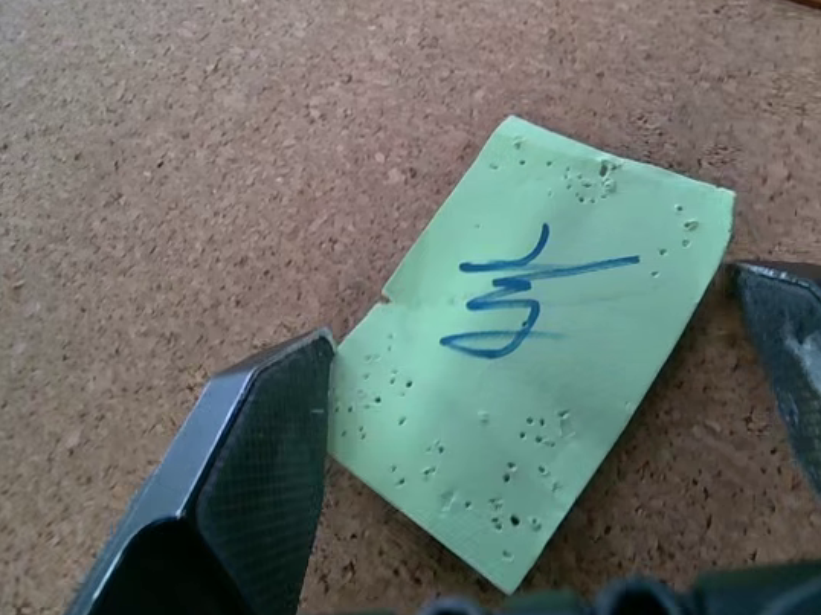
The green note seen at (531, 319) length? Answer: 7.7 cm.
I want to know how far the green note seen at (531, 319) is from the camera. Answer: 10.9 cm.
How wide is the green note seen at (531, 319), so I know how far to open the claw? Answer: 5.3 cm.
